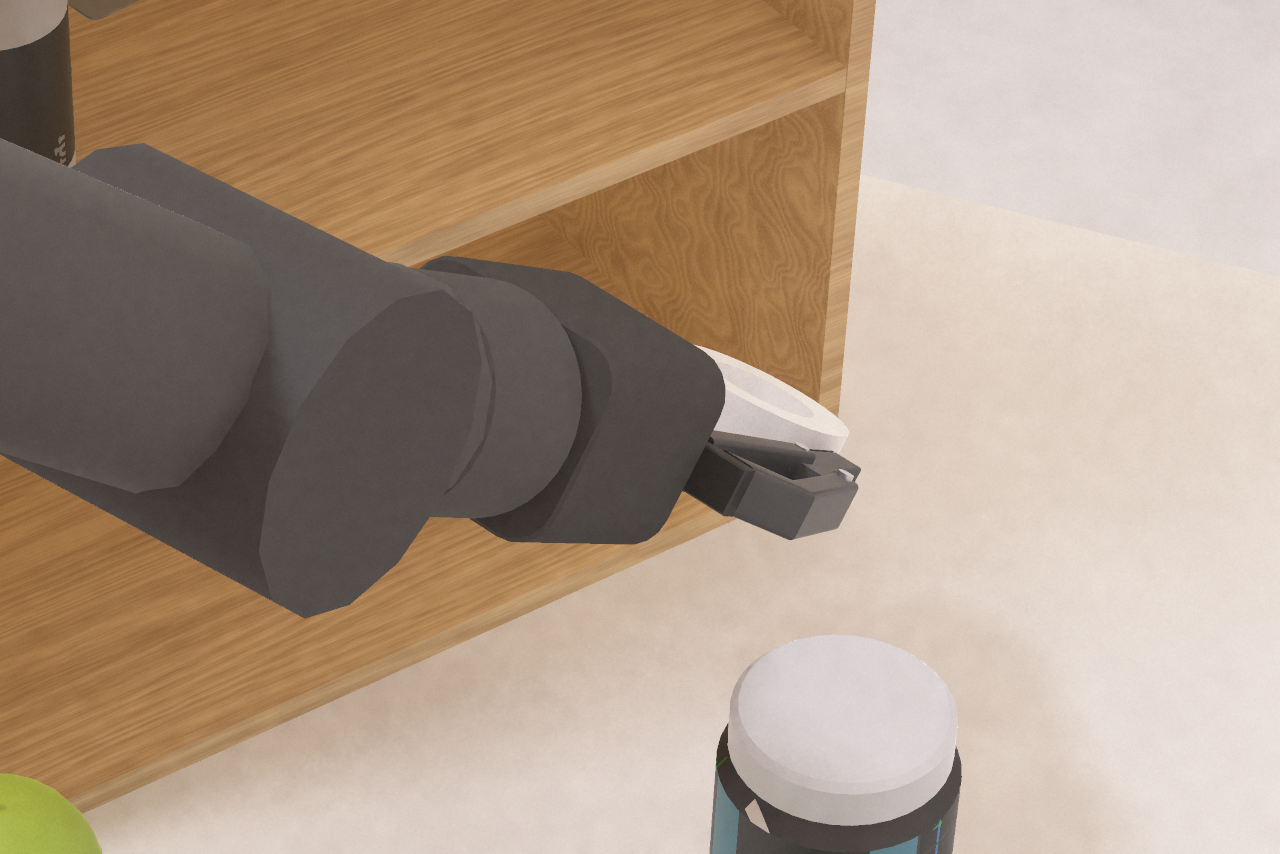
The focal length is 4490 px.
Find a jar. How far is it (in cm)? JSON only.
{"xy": [837, 754], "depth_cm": 112.0}
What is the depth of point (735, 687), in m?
1.139
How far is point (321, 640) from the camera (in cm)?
133.3
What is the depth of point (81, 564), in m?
1.355
